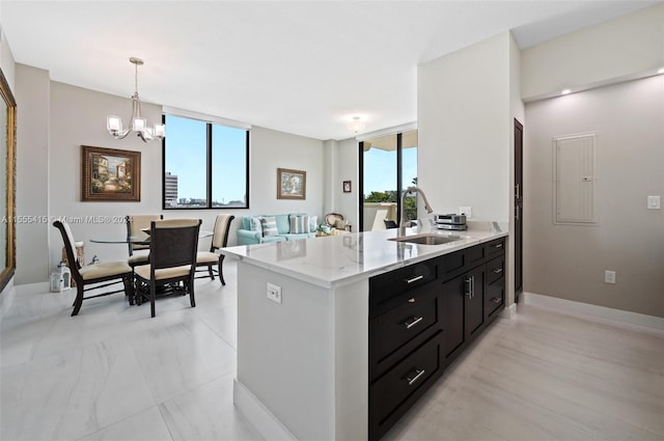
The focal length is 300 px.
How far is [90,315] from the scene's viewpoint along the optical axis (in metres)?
2.88

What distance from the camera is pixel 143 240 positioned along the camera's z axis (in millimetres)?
3275

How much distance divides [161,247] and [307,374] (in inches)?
95.8

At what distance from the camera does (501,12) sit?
2535 mm

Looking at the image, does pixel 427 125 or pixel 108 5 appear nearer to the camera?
pixel 108 5

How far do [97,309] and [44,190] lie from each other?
192 cm

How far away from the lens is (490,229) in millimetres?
2879

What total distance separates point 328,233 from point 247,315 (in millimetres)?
4207

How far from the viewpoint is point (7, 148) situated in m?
3.32

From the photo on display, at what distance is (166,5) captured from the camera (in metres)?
2.51

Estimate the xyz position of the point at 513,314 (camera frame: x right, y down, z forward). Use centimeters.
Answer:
(174, 91, 286)

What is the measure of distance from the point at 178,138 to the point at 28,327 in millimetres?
3683

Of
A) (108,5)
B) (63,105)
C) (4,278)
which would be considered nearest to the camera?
(108,5)

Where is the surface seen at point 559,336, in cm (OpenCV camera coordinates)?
(186, 95, 243)

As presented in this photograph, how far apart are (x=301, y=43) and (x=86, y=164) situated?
363 cm

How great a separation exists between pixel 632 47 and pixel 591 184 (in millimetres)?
1182

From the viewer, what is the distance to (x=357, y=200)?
7.30m

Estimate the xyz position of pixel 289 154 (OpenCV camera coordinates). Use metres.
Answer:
(-1.00, -1.58, 7.05)

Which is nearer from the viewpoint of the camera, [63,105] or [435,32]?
[435,32]

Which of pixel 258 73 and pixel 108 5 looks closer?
pixel 108 5

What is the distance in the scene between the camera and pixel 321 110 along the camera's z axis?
5.32 m

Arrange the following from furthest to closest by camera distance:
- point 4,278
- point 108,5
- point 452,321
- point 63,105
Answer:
point 63,105 > point 4,278 > point 108,5 > point 452,321

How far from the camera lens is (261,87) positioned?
4258 millimetres
